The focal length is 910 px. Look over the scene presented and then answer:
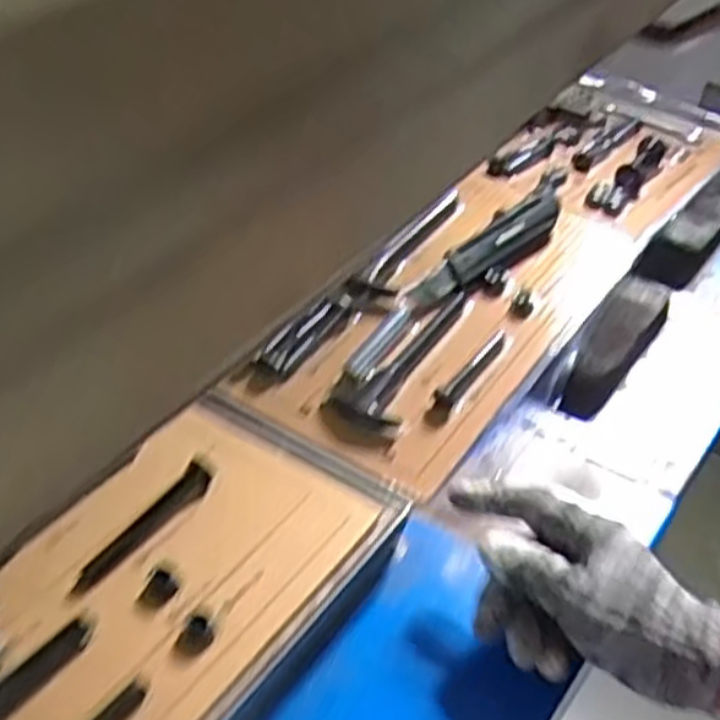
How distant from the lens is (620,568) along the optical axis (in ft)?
1.430

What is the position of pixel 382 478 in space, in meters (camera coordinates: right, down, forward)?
(0.014, 0.076, 0.580)

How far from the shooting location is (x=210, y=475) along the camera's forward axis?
1.743 feet

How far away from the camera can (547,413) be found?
63.6cm

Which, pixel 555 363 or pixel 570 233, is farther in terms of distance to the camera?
pixel 570 233

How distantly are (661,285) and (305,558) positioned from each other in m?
0.414

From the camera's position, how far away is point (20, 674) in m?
0.436

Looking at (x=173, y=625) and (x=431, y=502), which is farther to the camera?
(x=431, y=502)

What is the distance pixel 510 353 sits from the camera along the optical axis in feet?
2.152

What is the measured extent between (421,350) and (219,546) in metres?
0.228

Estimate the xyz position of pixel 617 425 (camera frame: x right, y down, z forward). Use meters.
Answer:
(0.184, 0.046, 0.634)

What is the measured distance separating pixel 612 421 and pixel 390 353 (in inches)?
6.59

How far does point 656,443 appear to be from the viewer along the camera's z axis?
24.53 inches

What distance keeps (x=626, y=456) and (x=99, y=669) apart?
365 millimetres

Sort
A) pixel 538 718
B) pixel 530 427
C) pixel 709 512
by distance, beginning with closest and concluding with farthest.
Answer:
pixel 538 718 → pixel 530 427 → pixel 709 512

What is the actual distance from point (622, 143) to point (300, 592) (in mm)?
629

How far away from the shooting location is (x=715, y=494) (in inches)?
75.13

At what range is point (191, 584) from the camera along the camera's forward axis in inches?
18.81

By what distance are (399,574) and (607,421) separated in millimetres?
205

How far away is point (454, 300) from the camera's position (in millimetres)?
685

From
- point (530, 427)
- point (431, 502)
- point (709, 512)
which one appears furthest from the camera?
point (709, 512)

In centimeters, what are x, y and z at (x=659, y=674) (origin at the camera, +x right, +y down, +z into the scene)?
(14.5, 15.3, 41.8)

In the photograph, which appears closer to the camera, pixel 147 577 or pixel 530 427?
pixel 147 577
